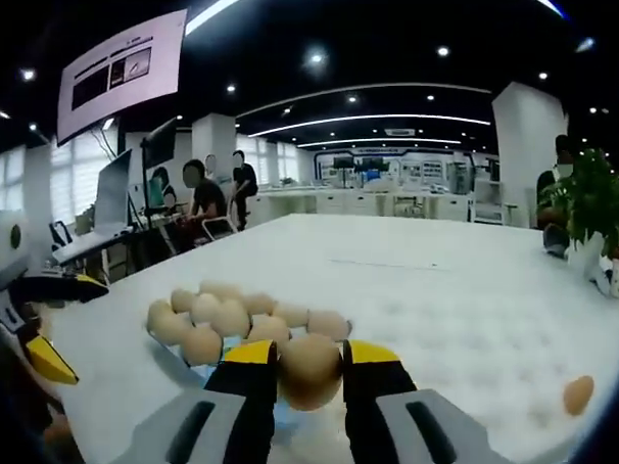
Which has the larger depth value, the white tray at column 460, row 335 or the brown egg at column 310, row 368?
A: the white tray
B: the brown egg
A

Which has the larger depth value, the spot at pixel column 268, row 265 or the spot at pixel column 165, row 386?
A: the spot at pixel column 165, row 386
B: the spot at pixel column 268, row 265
B

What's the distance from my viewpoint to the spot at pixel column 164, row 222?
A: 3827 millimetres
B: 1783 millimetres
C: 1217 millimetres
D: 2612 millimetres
B

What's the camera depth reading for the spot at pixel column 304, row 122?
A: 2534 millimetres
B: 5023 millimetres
B

